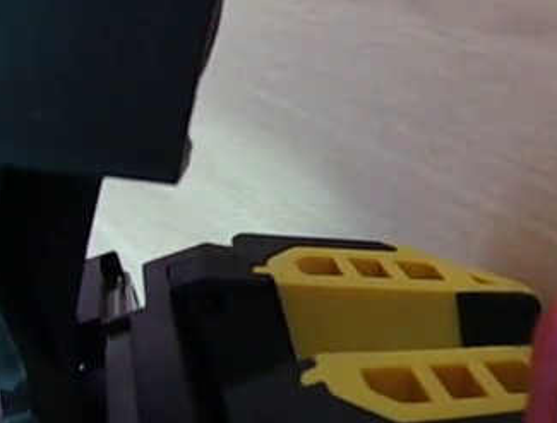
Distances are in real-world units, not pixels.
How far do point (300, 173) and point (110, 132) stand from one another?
0.15 m

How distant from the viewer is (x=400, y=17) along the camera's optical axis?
18.3cm

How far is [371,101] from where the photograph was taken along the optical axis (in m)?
0.20

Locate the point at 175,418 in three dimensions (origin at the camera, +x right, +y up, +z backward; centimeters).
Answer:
(-1.6, -3.0, -10.2)

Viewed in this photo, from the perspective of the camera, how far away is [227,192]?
10.88 inches

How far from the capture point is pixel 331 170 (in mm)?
218

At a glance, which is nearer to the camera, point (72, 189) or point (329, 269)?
point (72, 189)

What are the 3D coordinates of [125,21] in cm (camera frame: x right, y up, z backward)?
(-2.0, 2.3, -8.6)

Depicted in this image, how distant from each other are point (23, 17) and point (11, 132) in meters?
0.01

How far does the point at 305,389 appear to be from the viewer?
0.357ft

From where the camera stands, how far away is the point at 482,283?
0.514 ft

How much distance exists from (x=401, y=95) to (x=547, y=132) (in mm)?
48

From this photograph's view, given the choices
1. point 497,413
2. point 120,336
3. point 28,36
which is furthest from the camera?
point 120,336

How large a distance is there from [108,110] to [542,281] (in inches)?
4.32

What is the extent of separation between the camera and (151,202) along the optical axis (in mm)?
343

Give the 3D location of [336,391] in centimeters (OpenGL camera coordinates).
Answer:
(0.9, -2.7, -10.8)

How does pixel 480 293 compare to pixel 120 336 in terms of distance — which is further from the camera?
pixel 480 293

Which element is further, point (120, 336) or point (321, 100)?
point (321, 100)

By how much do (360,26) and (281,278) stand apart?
0.280ft

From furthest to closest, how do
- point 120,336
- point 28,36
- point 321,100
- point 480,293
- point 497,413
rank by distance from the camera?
point 321,100 → point 480,293 → point 120,336 → point 497,413 → point 28,36

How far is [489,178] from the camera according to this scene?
0.546ft

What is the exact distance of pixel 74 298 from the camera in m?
0.11

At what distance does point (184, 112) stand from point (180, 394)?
43 mm
